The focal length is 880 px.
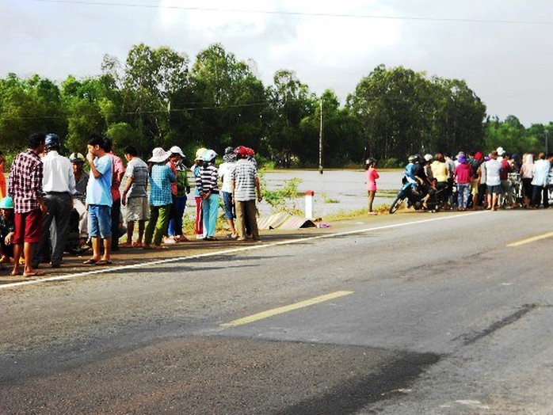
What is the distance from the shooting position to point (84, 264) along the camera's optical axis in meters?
13.1

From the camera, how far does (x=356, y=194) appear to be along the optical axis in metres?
45.6

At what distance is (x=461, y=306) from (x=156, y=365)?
380 cm

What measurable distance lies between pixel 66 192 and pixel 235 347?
6272 millimetres

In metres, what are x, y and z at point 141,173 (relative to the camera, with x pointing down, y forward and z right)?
(-0.60, 15.59, -2.41)

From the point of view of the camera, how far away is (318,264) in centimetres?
1291

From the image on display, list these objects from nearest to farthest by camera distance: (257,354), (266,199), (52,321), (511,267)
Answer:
1. (257,354)
2. (52,321)
3. (511,267)
4. (266,199)

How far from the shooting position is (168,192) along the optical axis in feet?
51.0

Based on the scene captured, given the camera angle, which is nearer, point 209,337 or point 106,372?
point 106,372

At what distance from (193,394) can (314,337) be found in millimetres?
1967

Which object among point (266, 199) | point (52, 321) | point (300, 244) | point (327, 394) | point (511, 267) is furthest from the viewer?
point (266, 199)

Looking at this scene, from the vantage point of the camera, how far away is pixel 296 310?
884cm

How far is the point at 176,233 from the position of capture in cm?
1739

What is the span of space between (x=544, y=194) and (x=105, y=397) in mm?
25413

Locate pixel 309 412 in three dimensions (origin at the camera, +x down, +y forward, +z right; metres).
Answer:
(1.25, 5.36, 0.20)

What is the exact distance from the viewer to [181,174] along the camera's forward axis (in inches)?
666

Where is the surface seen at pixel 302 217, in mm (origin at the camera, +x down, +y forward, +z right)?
(245, 21641, 637)

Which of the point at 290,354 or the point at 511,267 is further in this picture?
the point at 511,267

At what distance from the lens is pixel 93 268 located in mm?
12602

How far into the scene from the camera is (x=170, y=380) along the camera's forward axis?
238 inches

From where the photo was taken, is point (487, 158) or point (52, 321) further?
point (487, 158)

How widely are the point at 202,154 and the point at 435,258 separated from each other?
5.95 m

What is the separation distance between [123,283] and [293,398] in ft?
18.9
